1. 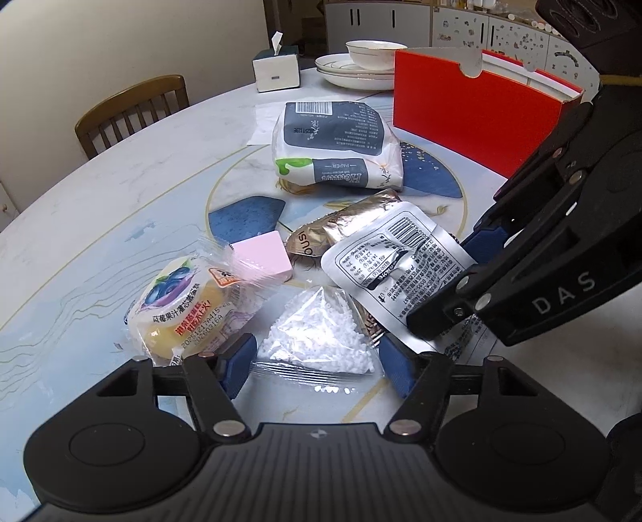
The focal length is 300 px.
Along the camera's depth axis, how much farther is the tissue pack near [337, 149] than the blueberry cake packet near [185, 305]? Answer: Around 11.0 cm, I think.
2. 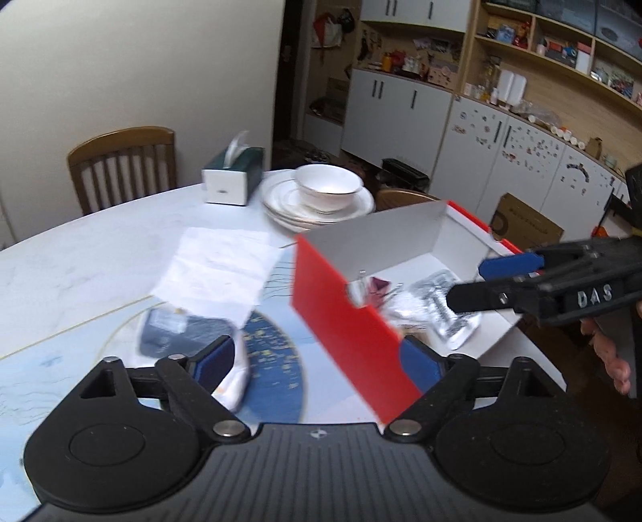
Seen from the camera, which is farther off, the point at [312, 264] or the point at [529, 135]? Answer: I think the point at [529, 135].
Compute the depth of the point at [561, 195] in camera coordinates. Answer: 127.9 cm or so.
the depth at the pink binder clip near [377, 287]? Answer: The camera is 36.1 cm from the pink binder clip near [377, 287].
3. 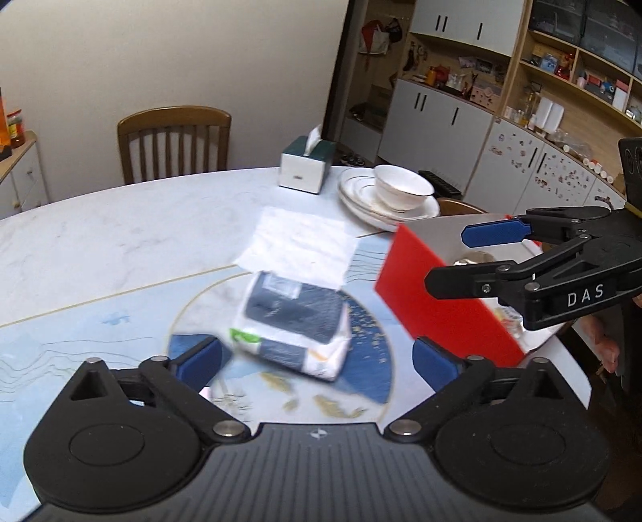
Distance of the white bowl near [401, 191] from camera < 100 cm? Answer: yes
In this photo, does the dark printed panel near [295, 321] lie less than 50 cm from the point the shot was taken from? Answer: yes
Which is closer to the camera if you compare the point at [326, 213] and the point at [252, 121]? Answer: Going with the point at [326, 213].
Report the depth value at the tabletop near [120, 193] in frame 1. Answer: Looks like 31.6 cm.
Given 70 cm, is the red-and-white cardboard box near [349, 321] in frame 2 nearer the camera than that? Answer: yes
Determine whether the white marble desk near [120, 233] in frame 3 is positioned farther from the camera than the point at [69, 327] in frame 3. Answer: yes
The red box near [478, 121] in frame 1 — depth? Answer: 26.4 cm from the camera.
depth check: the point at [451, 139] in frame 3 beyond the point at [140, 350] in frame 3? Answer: yes
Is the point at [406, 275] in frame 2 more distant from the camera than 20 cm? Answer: yes
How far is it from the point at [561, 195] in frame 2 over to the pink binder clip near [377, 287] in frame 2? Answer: Estimated: 168.8 cm.
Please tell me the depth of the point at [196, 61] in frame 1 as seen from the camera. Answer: I'd say 94.7 cm.
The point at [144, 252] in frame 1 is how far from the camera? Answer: The camera is 23.7 cm from the point at [144, 252] in frame 1.
